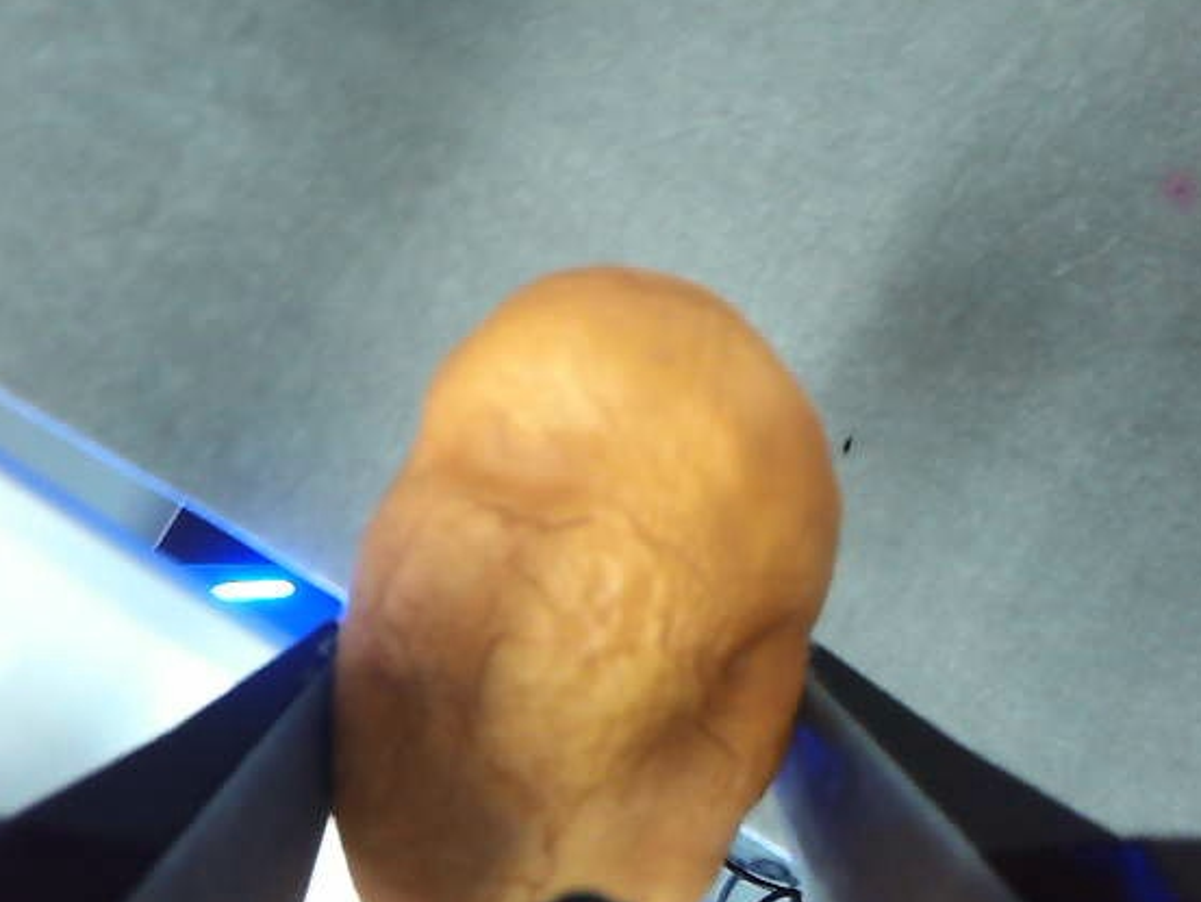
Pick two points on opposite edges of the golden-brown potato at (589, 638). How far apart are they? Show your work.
Actual size ≈ 5.1 cm
Opposite edges: (354, 578), (802, 694)
Apparent size = √((802 − 354)² + (694 − 578)²) = 463 px
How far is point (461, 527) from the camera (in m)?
0.096
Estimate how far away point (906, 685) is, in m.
0.327
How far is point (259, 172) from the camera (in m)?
0.349
